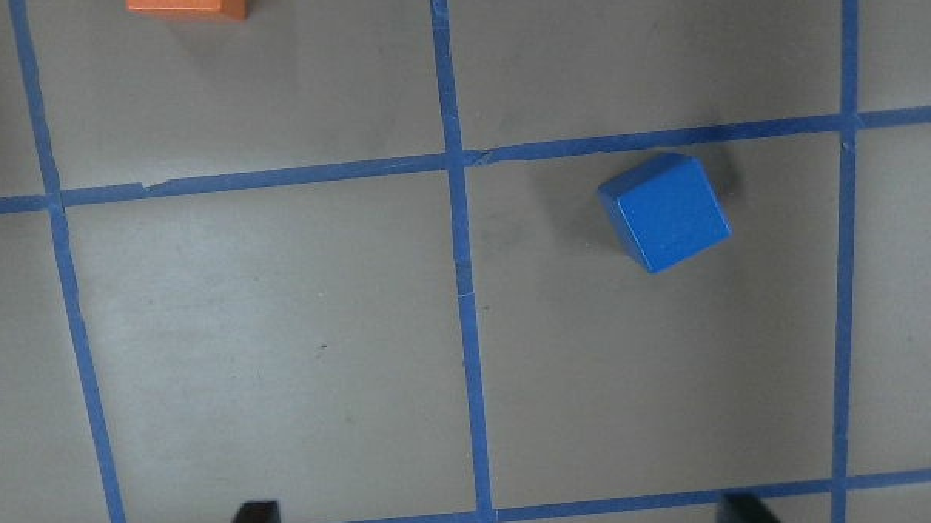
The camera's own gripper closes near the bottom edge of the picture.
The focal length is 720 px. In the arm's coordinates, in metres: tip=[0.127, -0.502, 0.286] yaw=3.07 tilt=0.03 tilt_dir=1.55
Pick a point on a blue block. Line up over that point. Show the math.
Blue block: pixel (662, 204)
Going straight down, the gripper lands at: (460, 282)
Offset right in the picture ~ 0.108 m
Offset up in the picture ~ 0.051 m
Picture right, in the arm's axes = (cos(yaw), sin(yaw)) = (cos(3.07), sin(3.07)) = (-0.997, 0.072)
Picture up, in the arm's axes = (-sin(yaw), cos(yaw)) = (-0.072, -0.997)
Move = offset right * picture right + offset up * picture up = 0.108 * (-0.997, 0.072) + 0.051 * (-0.072, -0.997) = (-0.111, -0.043) m
New position = tip + move = (0.127, -0.502) + (-0.111, -0.043) = (0.016, -0.545) m
Length of the move = sqrt((-0.111)**2 + (-0.043)**2) = 0.119 m
Already lined up (within 0.02 m)? 0.119 >= 0.02, so no
